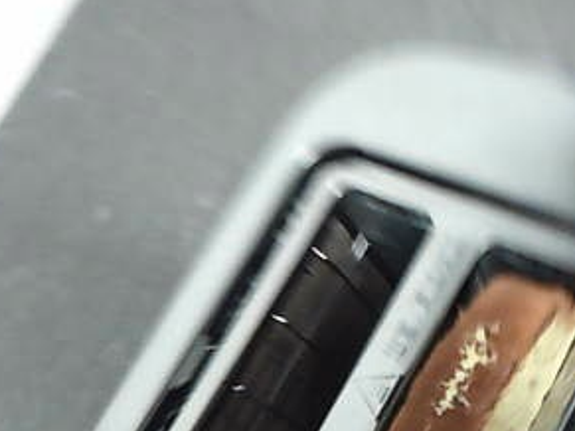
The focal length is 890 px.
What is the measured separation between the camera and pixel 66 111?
62.5 centimetres

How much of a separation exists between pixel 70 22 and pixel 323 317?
0.435 meters

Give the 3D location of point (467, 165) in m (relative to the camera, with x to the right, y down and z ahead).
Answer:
(0.053, -0.015, 0.266)

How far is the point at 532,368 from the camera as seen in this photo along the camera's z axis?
0.195 m

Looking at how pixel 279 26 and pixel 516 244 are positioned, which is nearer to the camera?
pixel 516 244

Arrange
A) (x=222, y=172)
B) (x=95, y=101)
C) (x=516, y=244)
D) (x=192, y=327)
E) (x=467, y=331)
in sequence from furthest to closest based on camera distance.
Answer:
(x=95, y=101) → (x=222, y=172) → (x=192, y=327) → (x=516, y=244) → (x=467, y=331)

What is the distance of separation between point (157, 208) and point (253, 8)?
0.481 ft

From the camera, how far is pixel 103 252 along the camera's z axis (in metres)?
0.556

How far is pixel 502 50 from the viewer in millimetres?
504

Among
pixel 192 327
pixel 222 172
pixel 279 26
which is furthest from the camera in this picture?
pixel 279 26

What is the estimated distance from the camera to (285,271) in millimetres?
281

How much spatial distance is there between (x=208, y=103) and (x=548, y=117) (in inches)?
13.39

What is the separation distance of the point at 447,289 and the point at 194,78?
0.370m

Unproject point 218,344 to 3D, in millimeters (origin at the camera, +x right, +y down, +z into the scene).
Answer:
(-21, 40, 278)

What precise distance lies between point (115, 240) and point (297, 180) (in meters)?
0.286

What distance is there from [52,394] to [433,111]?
1.093 feet

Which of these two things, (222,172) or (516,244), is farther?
(222,172)

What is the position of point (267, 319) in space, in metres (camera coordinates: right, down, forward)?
(-0.006, 0.032, 0.280)

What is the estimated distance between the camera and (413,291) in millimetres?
257

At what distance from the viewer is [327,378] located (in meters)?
0.307

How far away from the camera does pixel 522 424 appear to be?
19.9 cm

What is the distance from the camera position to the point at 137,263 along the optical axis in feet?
1.772

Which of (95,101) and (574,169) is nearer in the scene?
(574,169)
